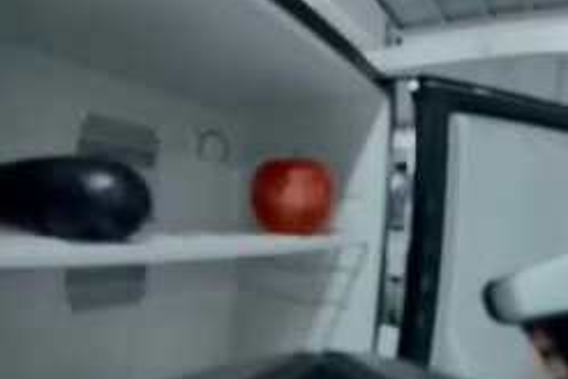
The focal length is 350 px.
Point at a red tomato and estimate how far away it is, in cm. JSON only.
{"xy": [294, 197], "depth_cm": 28.8}
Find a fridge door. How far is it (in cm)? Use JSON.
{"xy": [564, 211], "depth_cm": 36.5}
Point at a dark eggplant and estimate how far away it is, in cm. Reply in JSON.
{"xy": [47, 197], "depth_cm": 13.8}
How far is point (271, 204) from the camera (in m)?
0.29
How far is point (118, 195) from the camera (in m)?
0.14
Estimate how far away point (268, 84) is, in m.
0.34
